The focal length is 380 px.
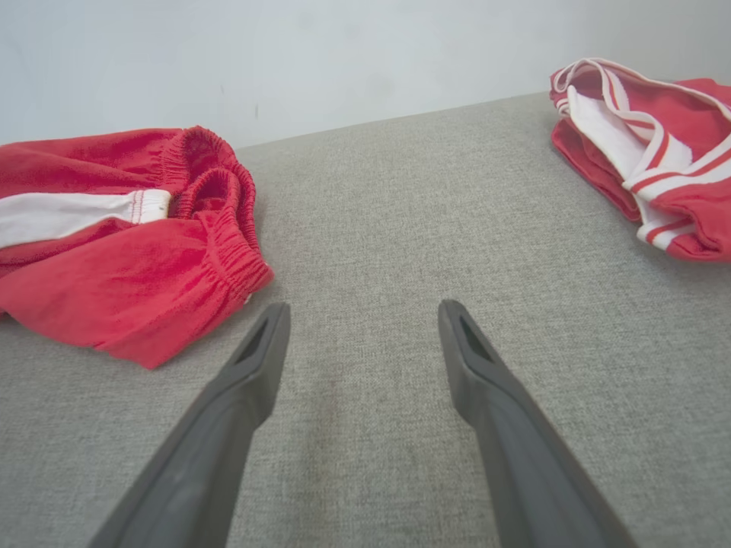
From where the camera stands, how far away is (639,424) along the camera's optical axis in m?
0.109

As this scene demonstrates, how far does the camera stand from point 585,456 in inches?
4.15

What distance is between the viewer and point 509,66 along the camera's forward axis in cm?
49.0

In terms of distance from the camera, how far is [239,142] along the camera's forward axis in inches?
21.42

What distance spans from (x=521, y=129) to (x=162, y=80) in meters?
0.461

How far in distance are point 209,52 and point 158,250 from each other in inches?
16.27

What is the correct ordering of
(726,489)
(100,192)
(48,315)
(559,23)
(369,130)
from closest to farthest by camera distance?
(726,489) < (48,315) < (100,192) < (369,130) < (559,23)

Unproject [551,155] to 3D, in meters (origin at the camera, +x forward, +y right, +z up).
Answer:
(0.237, 0.119, 0.076)

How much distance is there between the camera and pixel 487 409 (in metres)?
0.073

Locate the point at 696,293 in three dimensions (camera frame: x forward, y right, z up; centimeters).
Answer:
(13.9, 13.2, -0.7)

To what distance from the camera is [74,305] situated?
16.1 centimetres

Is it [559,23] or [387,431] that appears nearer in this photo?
[387,431]

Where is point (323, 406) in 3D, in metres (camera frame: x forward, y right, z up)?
(0.133, -0.015, -0.049)

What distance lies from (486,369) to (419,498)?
0.055m

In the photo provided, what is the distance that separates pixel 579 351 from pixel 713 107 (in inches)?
6.71

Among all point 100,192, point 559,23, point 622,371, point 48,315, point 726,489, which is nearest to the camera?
point 726,489

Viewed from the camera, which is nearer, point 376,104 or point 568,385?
point 568,385

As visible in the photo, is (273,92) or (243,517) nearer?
(243,517)

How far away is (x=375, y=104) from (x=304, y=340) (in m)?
0.445

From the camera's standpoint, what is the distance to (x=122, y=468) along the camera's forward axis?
5.09 inches

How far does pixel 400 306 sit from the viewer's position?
161 mm

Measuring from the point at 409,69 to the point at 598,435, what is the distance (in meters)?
0.498

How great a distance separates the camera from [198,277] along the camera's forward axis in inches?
6.67
